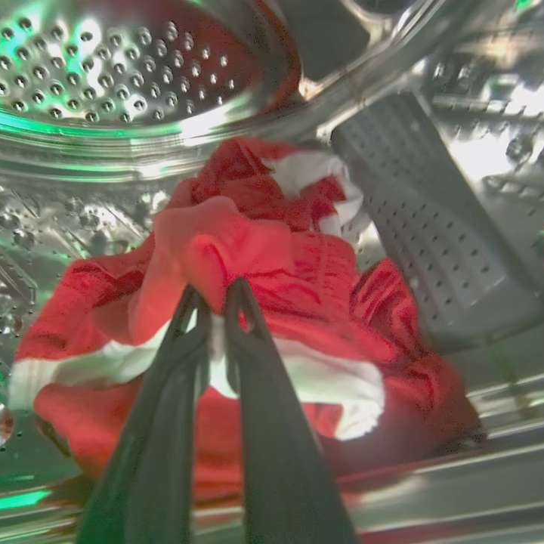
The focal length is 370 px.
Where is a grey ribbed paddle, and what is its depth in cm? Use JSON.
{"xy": [425, 227], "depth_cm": 23.1}
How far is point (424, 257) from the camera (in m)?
0.227
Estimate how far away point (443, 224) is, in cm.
22.2
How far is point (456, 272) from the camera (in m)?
0.211
